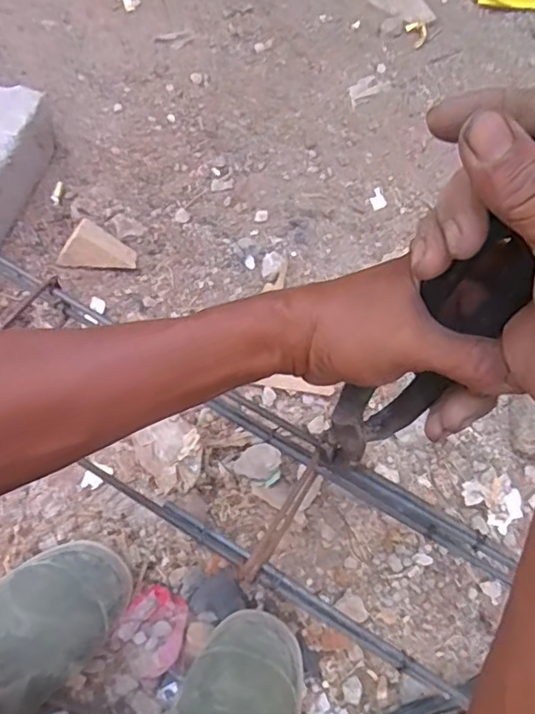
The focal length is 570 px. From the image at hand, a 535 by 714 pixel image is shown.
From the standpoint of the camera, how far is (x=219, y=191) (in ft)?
2.200

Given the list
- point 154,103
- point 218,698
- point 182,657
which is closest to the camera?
point 218,698

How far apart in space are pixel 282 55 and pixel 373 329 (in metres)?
0.589

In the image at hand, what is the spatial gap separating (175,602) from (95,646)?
0.076m

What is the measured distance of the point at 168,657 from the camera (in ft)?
1.641

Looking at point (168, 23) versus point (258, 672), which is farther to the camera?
point (168, 23)

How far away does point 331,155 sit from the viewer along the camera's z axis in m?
0.695

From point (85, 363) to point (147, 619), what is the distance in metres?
0.336

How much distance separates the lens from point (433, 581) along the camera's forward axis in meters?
0.521

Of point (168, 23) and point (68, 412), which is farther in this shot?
point (168, 23)

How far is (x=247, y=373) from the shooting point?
308 mm

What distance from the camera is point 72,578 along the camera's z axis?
1.607ft

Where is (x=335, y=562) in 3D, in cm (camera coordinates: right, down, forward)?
(6.4, 19.2, 52.5)

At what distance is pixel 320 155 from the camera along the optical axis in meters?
0.694

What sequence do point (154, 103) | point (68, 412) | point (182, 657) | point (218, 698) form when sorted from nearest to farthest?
1. point (68, 412)
2. point (218, 698)
3. point (182, 657)
4. point (154, 103)

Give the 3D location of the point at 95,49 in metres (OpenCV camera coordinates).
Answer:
(-0.211, -0.376, 0.734)

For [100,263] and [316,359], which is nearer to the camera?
[316,359]

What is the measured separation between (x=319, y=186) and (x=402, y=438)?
309 mm

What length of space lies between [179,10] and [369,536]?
670mm

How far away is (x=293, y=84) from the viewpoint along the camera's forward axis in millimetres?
727

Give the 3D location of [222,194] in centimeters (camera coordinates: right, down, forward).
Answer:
(-5.1, -18.4, 67.0)

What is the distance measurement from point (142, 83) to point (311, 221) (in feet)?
0.918

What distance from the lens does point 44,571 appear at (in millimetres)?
494
